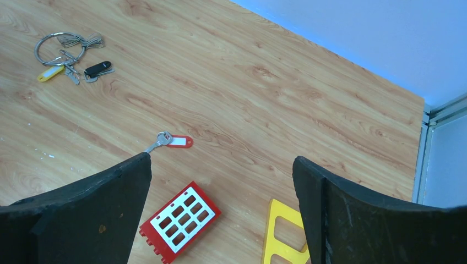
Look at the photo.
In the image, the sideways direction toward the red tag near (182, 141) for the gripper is left.
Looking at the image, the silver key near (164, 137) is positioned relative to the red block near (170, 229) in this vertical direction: up.
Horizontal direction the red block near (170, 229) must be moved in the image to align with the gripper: right.
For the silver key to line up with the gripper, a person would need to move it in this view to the right.
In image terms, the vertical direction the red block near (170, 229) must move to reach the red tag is up.
